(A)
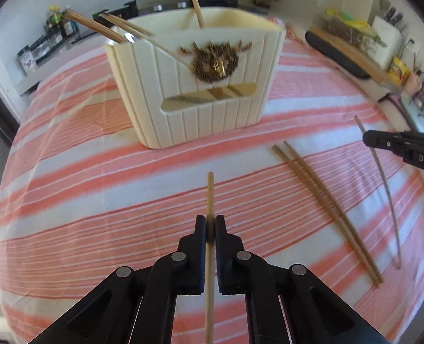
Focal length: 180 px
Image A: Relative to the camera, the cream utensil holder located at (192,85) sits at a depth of 13.6 cm.
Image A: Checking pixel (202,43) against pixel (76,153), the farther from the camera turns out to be pixel (76,153).
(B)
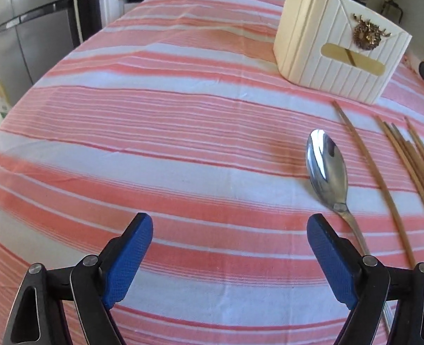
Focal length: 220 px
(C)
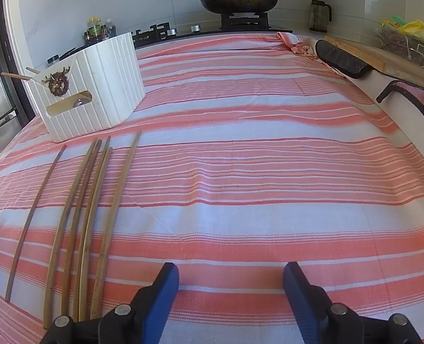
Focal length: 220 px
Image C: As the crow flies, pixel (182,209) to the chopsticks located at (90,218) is 8.1 cm.
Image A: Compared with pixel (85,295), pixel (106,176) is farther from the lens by 6.3 cm.
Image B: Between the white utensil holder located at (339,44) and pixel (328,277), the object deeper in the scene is the white utensil holder located at (339,44).
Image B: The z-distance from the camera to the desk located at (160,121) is 17.9 cm.
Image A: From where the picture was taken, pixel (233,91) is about 15.7 cm away.
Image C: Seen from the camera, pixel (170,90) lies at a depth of 35.4 cm.
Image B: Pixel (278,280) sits 11.4 cm from the camera.
